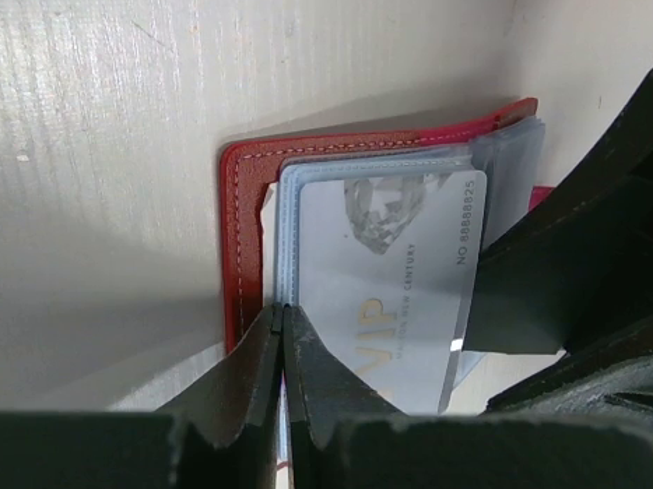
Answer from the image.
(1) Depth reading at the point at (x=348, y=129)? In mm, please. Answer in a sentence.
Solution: In camera coordinates, the point at (x=348, y=129) has a depth of 157 mm.
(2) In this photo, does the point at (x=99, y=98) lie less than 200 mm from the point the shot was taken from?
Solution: yes
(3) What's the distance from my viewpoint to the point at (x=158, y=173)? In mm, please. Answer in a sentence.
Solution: Along the camera's viewing axis, the point at (x=158, y=173) is 115 mm out.
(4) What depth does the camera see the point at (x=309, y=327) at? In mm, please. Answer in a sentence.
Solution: The point at (x=309, y=327) appears at a camera distance of 124 mm.
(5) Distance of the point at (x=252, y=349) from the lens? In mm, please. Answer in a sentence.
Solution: The z-distance from the camera to the point at (x=252, y=349) is 106 mm.
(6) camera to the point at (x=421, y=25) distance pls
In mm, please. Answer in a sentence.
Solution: The depth at the point at (x=421, y=25) is 170 mm.
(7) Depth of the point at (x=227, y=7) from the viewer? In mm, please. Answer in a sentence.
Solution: The depth at the point at (x=227, y=7) is 118 mm.
